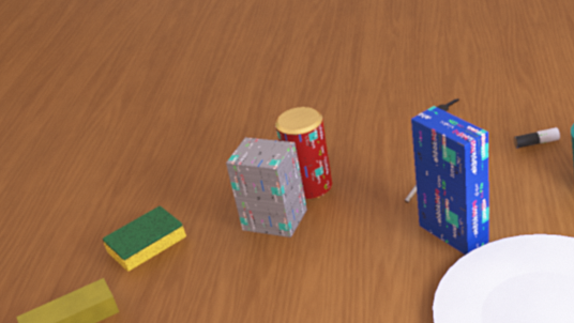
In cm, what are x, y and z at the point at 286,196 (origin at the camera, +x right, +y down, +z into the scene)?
(-0.1, 4.6, 105.1)

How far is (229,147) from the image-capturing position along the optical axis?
1291 mm

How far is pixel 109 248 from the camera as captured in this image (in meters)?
1.094

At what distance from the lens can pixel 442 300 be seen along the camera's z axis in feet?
3.018

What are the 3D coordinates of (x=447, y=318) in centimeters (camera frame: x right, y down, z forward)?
(18.4, 18.0, 89.7)

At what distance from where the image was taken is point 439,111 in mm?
962

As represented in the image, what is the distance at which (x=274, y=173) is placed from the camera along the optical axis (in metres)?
1.020

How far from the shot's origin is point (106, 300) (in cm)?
99.6

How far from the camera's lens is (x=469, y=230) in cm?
97.1

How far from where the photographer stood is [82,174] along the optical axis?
1.291m

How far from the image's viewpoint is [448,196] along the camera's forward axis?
0.969m
